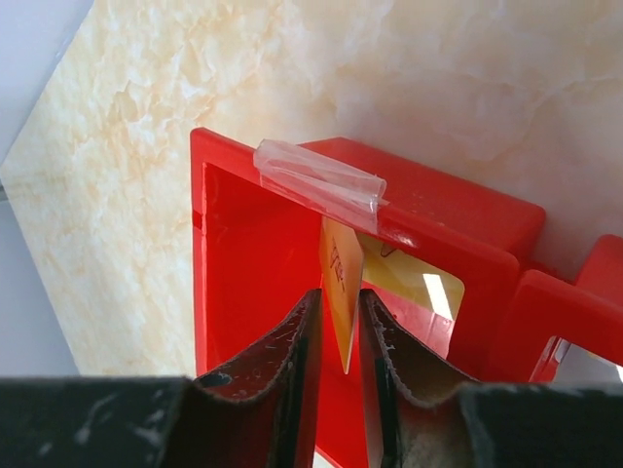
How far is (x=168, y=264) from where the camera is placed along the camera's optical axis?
0.379m

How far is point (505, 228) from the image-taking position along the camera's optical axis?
0.417ft

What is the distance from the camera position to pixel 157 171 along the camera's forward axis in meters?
0.347

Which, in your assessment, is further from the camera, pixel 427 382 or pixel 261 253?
pixel 261 253

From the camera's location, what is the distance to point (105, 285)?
1.648 ft

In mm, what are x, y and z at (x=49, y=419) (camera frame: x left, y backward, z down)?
(19, -33, 14)

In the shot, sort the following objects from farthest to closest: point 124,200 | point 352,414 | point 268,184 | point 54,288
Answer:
point 54,288 → point 124,200 → point 352,414 → point 268,184

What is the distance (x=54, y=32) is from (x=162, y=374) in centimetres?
33.8

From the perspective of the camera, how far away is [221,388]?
0.069 m

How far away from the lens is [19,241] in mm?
739

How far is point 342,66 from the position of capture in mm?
198

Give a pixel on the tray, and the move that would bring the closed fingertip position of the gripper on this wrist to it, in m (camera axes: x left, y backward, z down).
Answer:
[251,253], offset (0.036, -0.041, -0.013)

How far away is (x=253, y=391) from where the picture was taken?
68 millimetres

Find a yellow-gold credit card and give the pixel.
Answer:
(340,264)

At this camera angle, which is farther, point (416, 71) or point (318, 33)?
point (318, 33)

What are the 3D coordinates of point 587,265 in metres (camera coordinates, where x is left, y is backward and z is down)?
(-0.079, -0.113, 0.009)

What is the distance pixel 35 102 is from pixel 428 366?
55.7 cm

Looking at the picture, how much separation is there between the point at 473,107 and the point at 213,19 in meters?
0.168

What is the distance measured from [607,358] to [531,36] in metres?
0.114
